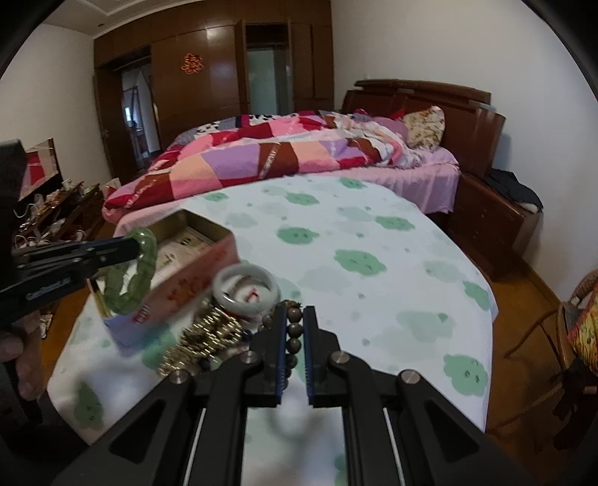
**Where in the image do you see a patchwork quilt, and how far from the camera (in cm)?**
(280, 156), 94cm

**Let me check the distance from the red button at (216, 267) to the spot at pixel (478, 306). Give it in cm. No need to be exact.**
No red button in this image

